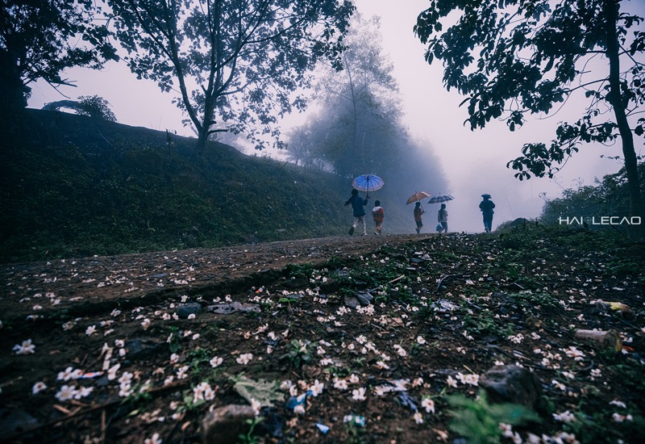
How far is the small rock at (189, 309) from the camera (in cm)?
335.4
